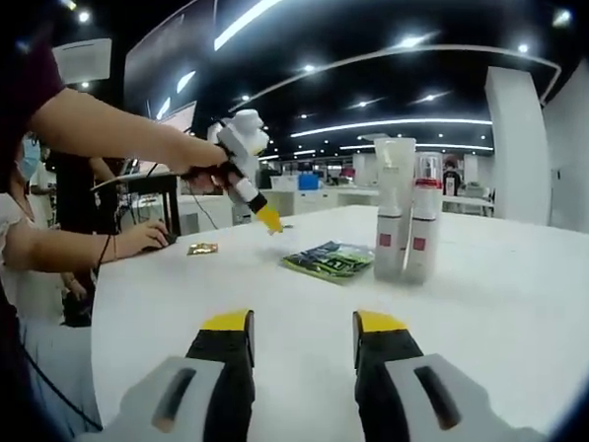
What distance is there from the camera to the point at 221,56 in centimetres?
225.0

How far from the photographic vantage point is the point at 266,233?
531mm

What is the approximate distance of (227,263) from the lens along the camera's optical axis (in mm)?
328

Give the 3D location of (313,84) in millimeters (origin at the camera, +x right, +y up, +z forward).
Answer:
(326, 2564, 3296)

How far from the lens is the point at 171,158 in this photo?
0.867ft

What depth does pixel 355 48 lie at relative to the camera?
2.05 metres

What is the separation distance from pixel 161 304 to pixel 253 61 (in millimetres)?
3470

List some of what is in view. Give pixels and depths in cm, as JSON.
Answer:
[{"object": "small gold wrapper", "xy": [202, 249], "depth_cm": 39.3}]

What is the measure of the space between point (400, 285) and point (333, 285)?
87 mm

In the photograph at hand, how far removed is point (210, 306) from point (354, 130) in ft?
18.79

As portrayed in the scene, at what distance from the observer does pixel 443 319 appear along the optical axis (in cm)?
15.1

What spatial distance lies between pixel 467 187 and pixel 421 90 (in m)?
2.01

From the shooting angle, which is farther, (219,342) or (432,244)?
(432,244)

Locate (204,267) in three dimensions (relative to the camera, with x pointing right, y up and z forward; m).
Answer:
(-0.145, -0.075, 0.308)

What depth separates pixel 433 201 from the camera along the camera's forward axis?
8.47 inches

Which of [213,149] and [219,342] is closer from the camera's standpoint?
[219,342]

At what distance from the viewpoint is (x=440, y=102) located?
2871 mm

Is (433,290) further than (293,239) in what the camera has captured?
No
